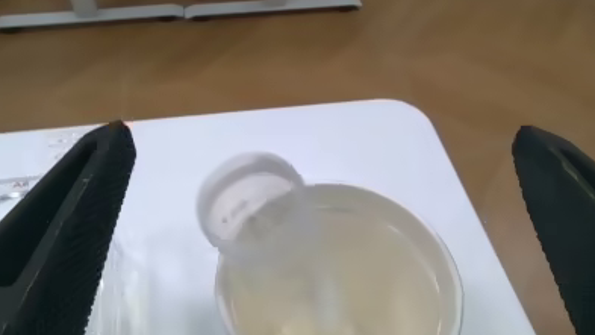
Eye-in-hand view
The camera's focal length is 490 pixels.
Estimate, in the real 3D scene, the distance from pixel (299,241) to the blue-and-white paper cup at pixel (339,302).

2.4 cm

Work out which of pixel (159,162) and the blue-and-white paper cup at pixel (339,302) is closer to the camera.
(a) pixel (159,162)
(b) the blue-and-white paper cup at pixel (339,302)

b

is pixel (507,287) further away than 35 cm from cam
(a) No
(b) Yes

a

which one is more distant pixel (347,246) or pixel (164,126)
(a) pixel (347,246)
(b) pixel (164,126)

b

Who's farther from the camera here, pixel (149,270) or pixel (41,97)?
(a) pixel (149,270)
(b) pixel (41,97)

b

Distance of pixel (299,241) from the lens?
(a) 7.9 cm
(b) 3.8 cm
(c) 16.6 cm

c

